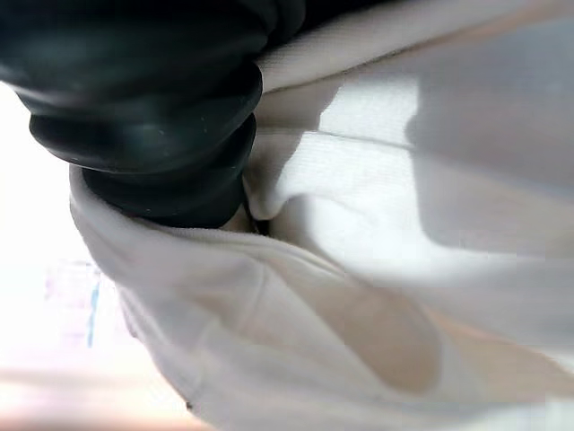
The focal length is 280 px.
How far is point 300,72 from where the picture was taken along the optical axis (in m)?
0.064

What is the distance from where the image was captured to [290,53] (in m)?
0.061

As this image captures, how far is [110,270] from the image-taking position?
0.226ft

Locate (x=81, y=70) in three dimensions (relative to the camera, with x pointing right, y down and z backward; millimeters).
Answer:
(-32, -26, -47)

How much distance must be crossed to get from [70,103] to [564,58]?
4.16 inches

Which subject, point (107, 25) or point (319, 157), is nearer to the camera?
point (107, 25)

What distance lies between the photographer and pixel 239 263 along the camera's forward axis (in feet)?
0.249

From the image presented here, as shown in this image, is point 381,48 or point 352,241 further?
point 352,241

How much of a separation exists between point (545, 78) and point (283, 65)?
0.199ft

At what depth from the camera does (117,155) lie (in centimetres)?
6.0

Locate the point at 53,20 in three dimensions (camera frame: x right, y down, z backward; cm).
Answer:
(-3.5, -3.3, -4.4)

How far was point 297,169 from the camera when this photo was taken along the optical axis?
0.077m

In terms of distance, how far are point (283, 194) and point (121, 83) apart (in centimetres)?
4.6

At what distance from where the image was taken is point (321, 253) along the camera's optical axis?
3.68 inches

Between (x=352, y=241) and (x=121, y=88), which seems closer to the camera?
(x=121, y=88)

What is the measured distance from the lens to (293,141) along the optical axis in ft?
0.247

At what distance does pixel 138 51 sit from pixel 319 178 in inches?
1.93

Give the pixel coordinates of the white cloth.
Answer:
(359,270)
